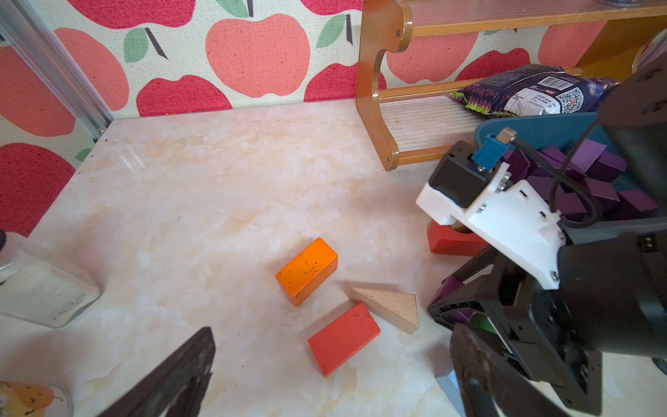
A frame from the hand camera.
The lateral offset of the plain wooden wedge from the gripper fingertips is 2.1 inches to the right.
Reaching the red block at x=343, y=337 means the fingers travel 0.5 inches to the right, 4.1 inches down and 2.8 inches forward.
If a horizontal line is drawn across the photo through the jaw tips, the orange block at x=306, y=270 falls above it.
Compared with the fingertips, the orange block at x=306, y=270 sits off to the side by 0.9 inches to the left.
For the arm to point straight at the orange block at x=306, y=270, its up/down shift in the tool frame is 2.7 inches down.
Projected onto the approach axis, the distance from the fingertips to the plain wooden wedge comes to 3.3 inches.
